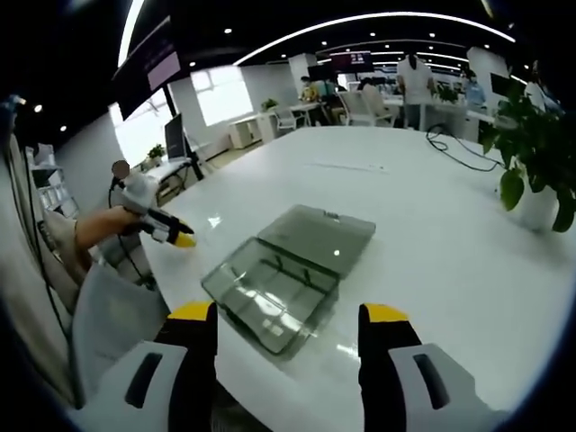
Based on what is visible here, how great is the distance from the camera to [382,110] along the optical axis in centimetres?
162.7

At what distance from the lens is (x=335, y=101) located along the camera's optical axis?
3.292m

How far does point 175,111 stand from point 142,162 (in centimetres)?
264.4

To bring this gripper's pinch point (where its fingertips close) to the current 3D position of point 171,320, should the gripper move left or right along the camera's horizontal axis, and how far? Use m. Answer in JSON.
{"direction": "left", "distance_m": 0.065}

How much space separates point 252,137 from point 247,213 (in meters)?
4.495

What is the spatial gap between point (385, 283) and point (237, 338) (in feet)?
0.704

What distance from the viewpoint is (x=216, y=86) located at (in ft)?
12.658

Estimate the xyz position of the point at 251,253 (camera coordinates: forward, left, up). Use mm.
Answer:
(308, 61, -55)

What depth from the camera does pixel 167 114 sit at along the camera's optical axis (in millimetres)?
3284

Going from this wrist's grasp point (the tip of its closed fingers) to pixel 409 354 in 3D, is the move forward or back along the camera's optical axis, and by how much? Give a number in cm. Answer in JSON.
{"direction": "back", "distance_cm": 7.6}

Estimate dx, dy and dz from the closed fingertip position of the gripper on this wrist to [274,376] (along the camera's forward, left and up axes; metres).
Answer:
(0.038, 0.021, -0.118)

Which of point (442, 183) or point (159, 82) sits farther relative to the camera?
point (159, 82)

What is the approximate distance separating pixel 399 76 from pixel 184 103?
14.908 ft

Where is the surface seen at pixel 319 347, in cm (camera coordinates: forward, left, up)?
(18.4, -3.7, -14.9)

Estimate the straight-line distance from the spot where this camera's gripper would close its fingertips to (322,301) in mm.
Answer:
74

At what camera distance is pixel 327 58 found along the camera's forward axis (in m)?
4.142

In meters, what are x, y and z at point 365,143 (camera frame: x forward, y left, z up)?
(0.691, -0.316, 0.314)

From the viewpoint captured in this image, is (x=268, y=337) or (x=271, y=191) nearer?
(x=268, y=337)

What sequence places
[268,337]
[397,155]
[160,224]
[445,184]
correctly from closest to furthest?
[268,337], [160,224], [445,184], [397,155]

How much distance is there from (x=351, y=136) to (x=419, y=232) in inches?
27.15

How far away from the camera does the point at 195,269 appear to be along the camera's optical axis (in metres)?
0.341

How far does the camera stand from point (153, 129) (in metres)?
3.173

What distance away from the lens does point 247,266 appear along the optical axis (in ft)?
1.014

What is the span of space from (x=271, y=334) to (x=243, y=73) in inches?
233.76

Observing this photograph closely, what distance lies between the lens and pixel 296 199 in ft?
1.503

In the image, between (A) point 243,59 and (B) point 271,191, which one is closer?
(B) point 271,191

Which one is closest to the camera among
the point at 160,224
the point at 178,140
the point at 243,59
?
the point at 160,224
